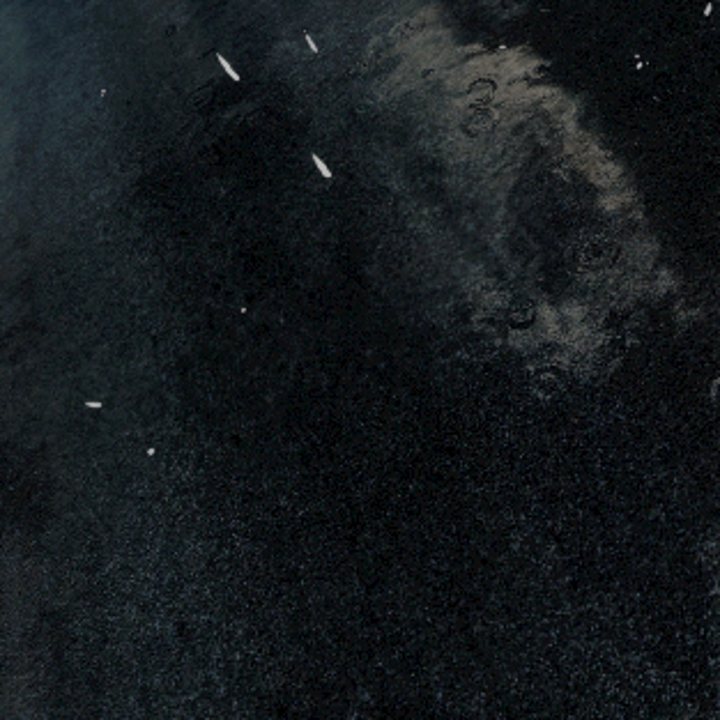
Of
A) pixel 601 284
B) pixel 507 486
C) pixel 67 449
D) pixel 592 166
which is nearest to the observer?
pixel 507 486

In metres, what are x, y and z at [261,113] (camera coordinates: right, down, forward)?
(-0.73, -1.87, 5.41)

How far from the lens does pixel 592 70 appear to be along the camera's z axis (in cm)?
431

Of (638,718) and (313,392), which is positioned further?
(313,392)

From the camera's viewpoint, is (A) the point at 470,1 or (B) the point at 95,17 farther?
(B) the point at 95,17

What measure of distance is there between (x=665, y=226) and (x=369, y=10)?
3.17m

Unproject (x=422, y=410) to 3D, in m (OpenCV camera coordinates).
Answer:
(0.32, 0.23, 3.68)

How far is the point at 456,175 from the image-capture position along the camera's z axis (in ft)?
14.2

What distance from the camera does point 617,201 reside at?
149 inches

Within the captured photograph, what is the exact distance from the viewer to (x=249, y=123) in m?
5.41

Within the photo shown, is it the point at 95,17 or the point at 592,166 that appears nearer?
the point at 592,166

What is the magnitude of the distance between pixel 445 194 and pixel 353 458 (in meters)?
1.68

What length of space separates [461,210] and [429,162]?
49cm

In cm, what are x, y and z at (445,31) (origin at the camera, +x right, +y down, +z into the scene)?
(62, -236, 504)

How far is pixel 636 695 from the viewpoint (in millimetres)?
2771

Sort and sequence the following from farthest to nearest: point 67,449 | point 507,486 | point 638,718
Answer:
point 67,449, point 507,486, point 638,718

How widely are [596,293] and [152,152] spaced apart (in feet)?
12.3

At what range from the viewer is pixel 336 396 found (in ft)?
12.9

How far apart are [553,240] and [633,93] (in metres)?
1.10

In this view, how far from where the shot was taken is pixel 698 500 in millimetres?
2979

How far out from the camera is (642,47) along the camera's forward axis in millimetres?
4232

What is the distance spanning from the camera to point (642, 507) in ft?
10.0

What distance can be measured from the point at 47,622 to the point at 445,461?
223 centimetres
